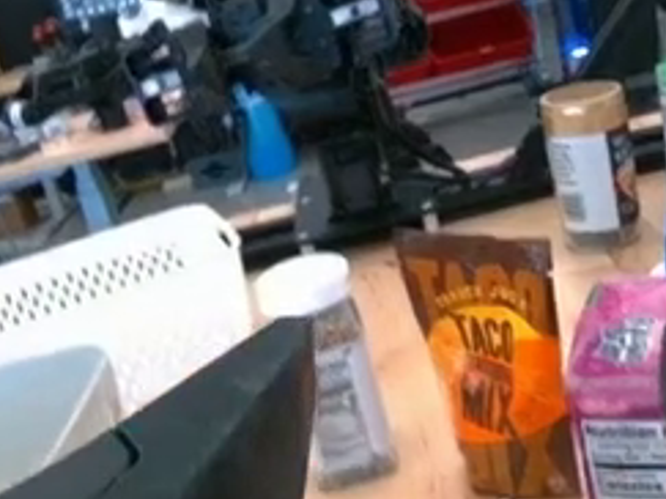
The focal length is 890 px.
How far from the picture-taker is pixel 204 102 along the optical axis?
0.58 metres

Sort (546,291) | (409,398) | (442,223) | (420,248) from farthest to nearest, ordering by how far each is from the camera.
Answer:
(442,223)
(409,398)
(420,248)
(546,291)

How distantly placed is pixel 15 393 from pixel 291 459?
0.42m

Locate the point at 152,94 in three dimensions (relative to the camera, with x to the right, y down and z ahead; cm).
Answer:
(-12.2, -10.7, 61.7)

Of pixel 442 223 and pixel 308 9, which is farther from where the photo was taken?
pixel 442 223

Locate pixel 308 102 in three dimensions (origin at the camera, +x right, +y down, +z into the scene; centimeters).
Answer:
(-1.9, -12.1, 72.8)

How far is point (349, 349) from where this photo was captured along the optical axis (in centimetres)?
42.2

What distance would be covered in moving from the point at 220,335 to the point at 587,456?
0.35 meters

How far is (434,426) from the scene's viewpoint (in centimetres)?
47.1

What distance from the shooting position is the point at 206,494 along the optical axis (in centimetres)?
7.1

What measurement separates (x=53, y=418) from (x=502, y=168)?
0.44 meters

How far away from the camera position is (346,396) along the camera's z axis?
0.43 m

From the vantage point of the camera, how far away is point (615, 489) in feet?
0.83

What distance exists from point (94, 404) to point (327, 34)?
10.62 inches

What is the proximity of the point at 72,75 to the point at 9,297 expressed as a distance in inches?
64.79

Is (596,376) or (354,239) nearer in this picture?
(596,376)

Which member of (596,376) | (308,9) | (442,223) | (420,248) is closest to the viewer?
(596,376)

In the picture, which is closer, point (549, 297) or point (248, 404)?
point (248, 404)

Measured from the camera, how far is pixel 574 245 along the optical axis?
2.088ft

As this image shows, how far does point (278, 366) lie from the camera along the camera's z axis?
9.3 centimetres

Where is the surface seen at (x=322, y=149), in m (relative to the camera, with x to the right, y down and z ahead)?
(-0.008, -0.086, 0.759)

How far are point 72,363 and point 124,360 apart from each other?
0.260ft

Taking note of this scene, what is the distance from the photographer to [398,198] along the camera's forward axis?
77.2cm
